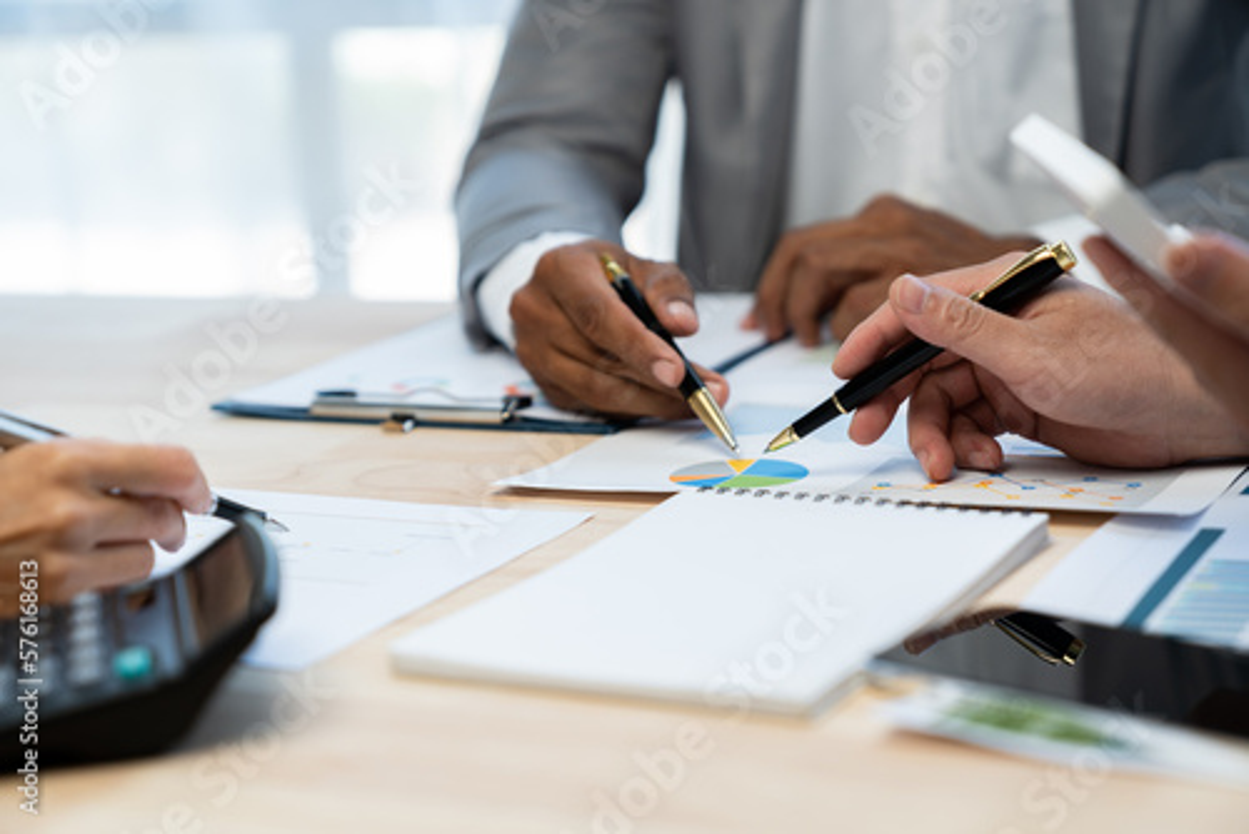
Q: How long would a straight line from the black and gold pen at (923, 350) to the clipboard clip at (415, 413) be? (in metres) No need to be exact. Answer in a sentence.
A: A straight line from the black and gold pen at (923, 350) to the clipboard clip at (415, 413) would be 0.26 metres long.
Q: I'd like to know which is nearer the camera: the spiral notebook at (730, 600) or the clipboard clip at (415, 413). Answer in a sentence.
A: For the spiral notebook at (730, 600) versus the clipboard clip at (415, 413), closer to the camera is the spiral notebook.
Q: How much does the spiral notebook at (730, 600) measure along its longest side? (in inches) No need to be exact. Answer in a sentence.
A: The longest visible dimension of the spiral notebook at (730, 600) is 8 inches.
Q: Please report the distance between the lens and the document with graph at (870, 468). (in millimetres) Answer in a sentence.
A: The estimated depth of the document with graph at (870, 468) from the camera is 881 millimetres.
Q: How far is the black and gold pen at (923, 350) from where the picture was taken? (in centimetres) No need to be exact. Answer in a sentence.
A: The depth of the black and gold pen at (923, 350) is 86 centimetres.
